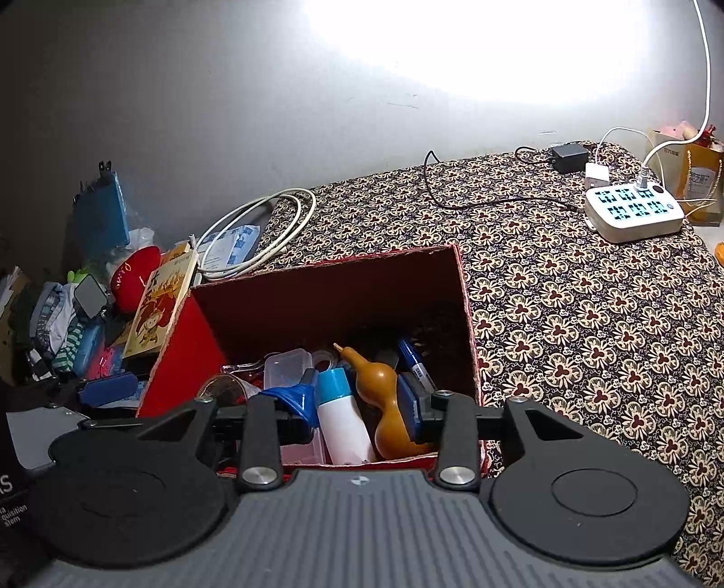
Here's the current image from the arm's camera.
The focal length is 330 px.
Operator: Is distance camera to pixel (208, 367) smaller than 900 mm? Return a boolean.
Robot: True
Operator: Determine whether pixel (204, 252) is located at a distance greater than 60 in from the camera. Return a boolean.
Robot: False
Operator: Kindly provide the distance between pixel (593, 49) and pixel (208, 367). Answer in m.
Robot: 0.801 m
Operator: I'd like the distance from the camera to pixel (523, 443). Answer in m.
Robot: 0.063 m
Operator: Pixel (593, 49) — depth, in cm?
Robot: 37.9 cm
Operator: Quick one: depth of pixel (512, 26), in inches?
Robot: 15.5 in
